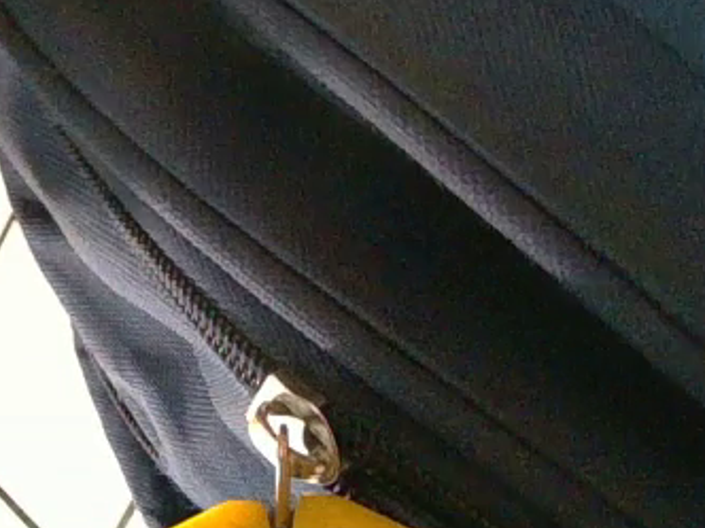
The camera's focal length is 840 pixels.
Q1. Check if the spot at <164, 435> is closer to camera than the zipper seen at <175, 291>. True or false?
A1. false

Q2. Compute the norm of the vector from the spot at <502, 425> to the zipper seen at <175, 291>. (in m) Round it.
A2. ~0.05 metres

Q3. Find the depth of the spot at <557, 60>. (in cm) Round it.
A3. About 11 centimetres from the camera.

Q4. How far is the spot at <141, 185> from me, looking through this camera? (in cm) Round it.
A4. I'd say 12 centimetres.

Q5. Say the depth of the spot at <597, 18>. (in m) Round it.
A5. It's 0.11 metres away.

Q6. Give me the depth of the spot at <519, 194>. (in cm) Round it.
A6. It's 11 centimetres away.

